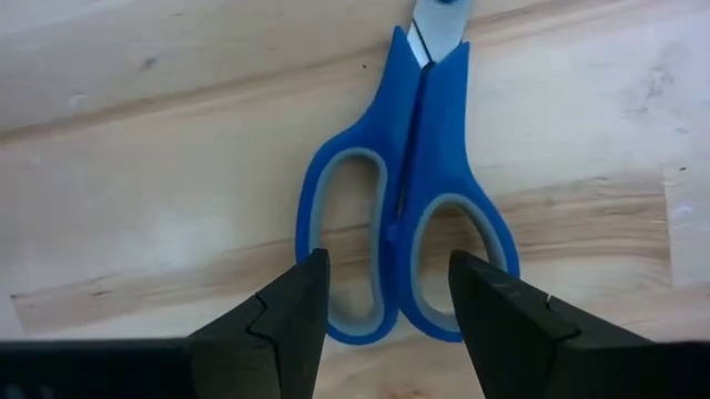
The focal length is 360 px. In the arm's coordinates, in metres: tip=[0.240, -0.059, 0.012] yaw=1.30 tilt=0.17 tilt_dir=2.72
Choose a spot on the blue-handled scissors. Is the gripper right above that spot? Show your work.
Blue-handled scissors: at (402, 211)
Where the gripper would land: (390, 261)
Gap right in the picture ≈ 0.004 m
Gap up in the picture ≈ 0.016 m
Picture right, in the arm's axes = (cos(yaw), sin(yaw)) = (cos(1.30), sin(1.30)) = (0.267, 0.964)
Picture up, in the arm's axes = (-sin(yaw), cos(yaw)) = (-0.964, 0.267)
Move = gap right · picture right + gap up · picture up = 0.004 · (0.267, 0.964) + 0.016 · (-0.964, 0.267) = (-0.014, 0.008) m
Target = tip + move = (0.240, -0.059) + (-0.014, 0.008) = (0.226, -0.051) m
Distance to move = √((-0.014)² + 0.008²) = 0.016 m
Lined up (within 0.02 m)? 0.016 < 0.02, so yes
